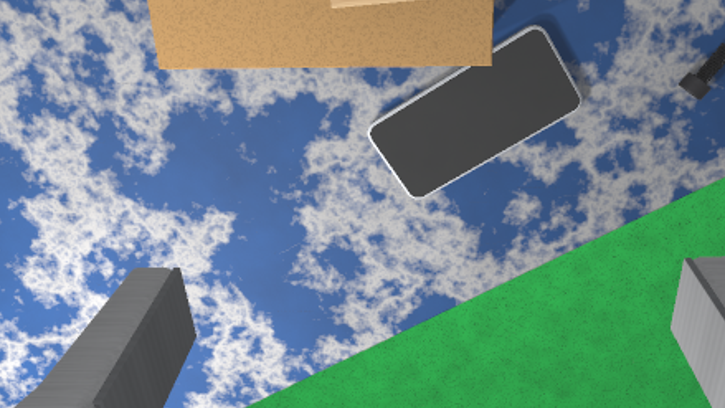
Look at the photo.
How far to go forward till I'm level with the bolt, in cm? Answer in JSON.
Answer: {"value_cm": 31.2}
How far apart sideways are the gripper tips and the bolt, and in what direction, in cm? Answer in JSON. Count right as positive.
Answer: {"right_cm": 18.9}
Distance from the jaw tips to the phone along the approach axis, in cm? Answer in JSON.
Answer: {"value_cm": 31.5}
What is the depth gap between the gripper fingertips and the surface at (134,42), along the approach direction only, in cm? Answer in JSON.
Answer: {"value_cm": 32.9}
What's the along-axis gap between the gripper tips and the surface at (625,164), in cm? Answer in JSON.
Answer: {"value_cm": 32.0}
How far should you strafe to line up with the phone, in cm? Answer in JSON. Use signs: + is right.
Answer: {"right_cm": 3.7}
